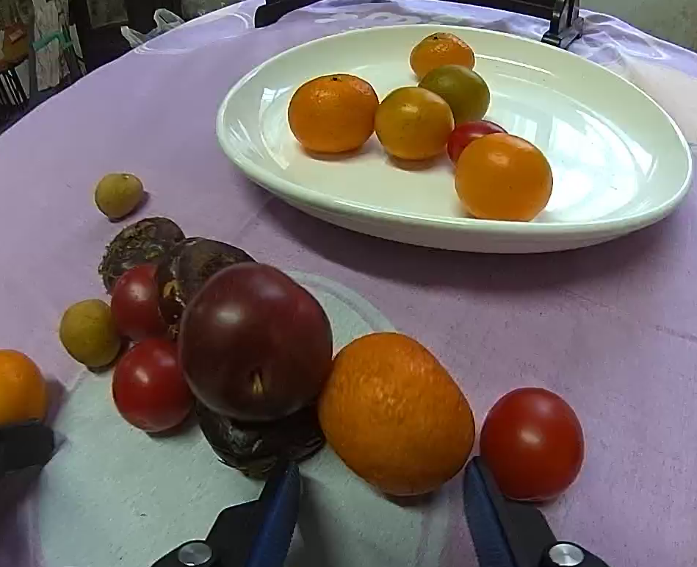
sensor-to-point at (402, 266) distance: 18.1 centimetres
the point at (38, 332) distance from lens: 18.2 centimetres
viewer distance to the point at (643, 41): 38.4 centimetres
